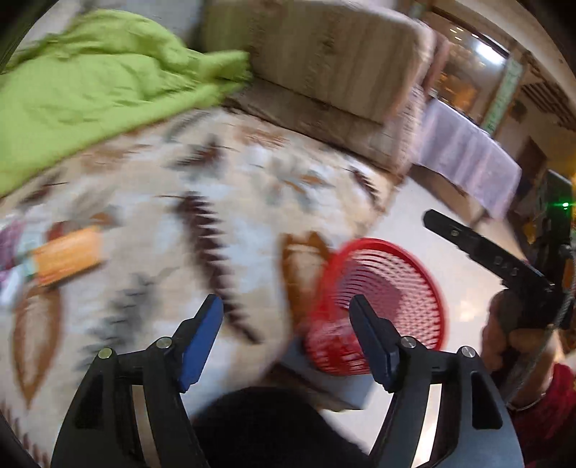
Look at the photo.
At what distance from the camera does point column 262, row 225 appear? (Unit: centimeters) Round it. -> 30
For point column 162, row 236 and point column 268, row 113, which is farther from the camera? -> point column 268, row 113
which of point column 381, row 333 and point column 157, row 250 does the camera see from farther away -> point column 157, row 250
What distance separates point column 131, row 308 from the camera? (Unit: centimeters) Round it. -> 18
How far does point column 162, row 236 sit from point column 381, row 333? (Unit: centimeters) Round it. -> 26
